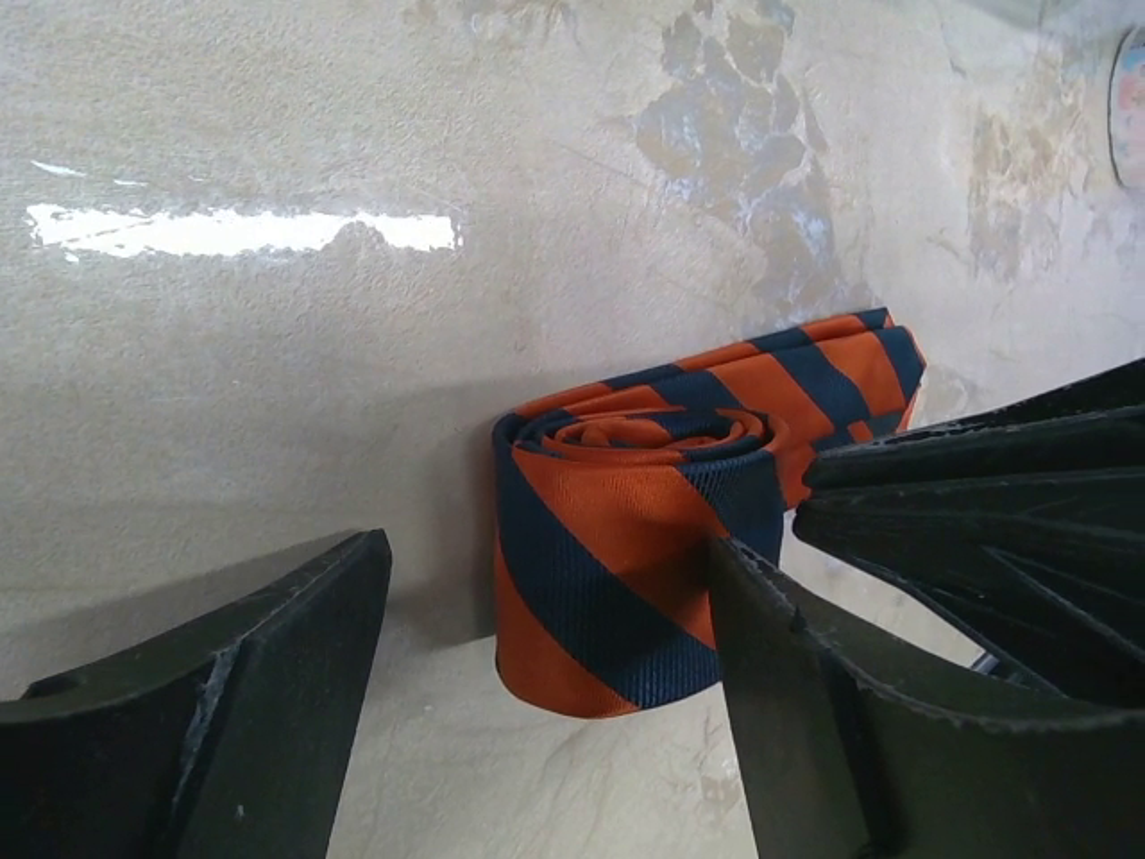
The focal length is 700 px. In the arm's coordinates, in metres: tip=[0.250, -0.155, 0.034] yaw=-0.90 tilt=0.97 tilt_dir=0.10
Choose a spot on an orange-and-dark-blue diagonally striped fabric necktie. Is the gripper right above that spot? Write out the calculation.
Orange-and-dark-blue diagonally striped fabric necktie: at (627, 469)
Where the gripper would land: (545, 550)
Gap right in the image ~ 0.004 m
Gap up in the image ~ 0.018 m
Image right, in the arm's axes = (cos(yaw), sin(yaw)) = (cos(-0.90), sin(-0.90)) = (0.622, -0.783)
Image up, in the arm's axes = (-sin(yaw), cos(yaw)) = (0.783, 0.622)
Move = gap right * image right + gap up * image up = 0.004 * (0.622, -0.783) + 0.018 * (0.783, 0.622) = (0.017, 0.008) m
New position = tip + move = (0.250, -0.155) + (0.017, 0.008) = (0.267, -0.147) m
Length of the move = sqrt(0.017**2 + 0.008**2) = 0.019 m
Lined up (within 0.02 m)? 0.019 < 0.02, so yes
